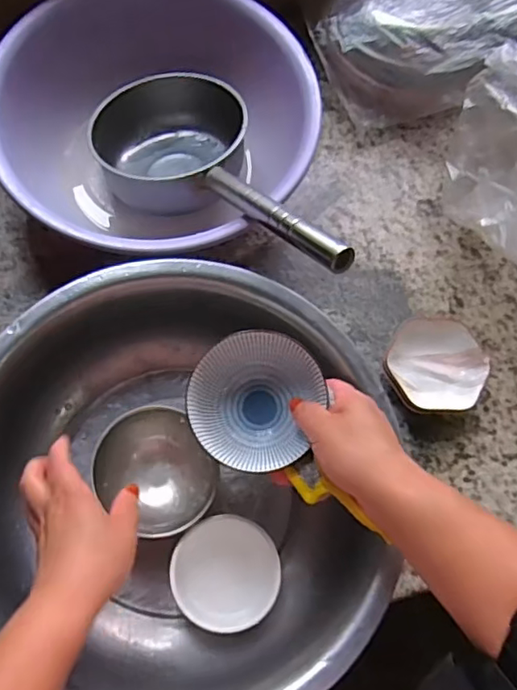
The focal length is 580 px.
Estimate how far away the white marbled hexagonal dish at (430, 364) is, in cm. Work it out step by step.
Endpoints: (384, 364), (490, 364)
Actual span ≈ 11.1 cm
Span in pixels = 490 - 384 = 106 px
Depth = focal length · actual span / span in pixels = 580 · 11.1 / 106 = 60.7 cm
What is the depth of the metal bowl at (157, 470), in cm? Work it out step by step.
Endpoints: (155, 405), (155, 539)
Actual span ≈ 12.5 cm
Span in pixels = 539 - 405 = 134 px
Depth = focal length · actual span / span in pixels = 580 · 12.5 / 134 = 54.1 cm
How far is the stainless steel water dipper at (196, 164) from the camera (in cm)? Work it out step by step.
Endpoints: (100, 169), (353, 250)
Actual span ≈ 26.2 cm
Span in pixels = √((353 - 100)² + (250 - 169)²) = 266 px
Depth = focal length · actual span / span in pixels = 580 · 26.2 / 266 = 57.1 cm
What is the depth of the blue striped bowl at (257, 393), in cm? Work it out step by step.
Endpoints: (185, 402), (329, 402)
Actual span ≈ 12.0 cm
Span in pixels = 329 - 185 = 144 px
Depth = focal length · actual span / span in pixels = 580 · 12.0 / 144 = 48.3 cm
